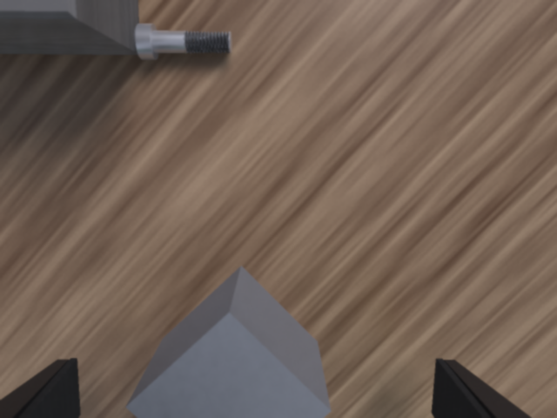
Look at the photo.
**Question:** In the gripper frame, how far must I translate up or down so I'm aligned with the cube located at 234,361?
**Answer:** 15 mm up

**Question:** move needed by the fingertips to reach the bolt, gripper frame
**Answer:** 21 mm to the left, 94 mm up, 13 mm forward

**Question:** left/right distance from the fingertips to the cube located at 234,361
**Answer:** 6 mm to the left

**Question:** Determine the axial distance between the fingertips and pixel 9,145.
**Answer:** approximately 23 mm

**Question:** Is the closest approach of the TCP's axis to pixel 347,58 within 40 mm? True or false?
**Answer:** false

**Question:** alignment move for pixel 9,145?
**Answer:** 74 mm to the left, 66 mm up

**Question:** If the end effector wanted to touch pixel 352,388, how should it shift along each of its own axes?
**Answer:** 31 mm to the right, 15 mm down, 21 mm forward

**Question:** how much further does the gripper need to advance to be level with pixel 347,58
**Answer:** approximately 19 mm

